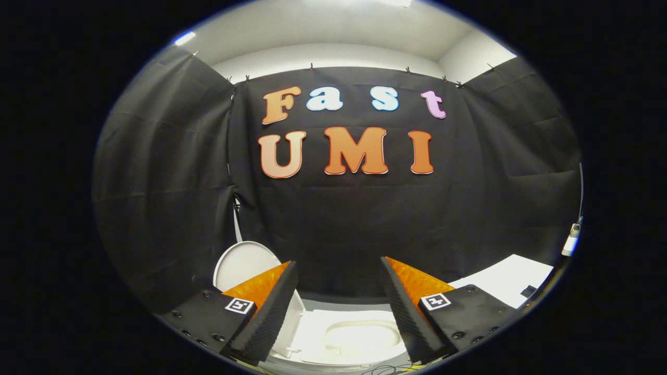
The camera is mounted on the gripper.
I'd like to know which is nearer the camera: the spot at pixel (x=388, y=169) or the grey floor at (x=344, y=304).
spot at pixel (x=388, y=169)

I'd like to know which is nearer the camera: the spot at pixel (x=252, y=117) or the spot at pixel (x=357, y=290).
spot at pixel (x=252, y=117)

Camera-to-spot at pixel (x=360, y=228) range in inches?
40.7

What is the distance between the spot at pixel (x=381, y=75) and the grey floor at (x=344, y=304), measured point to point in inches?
85.5

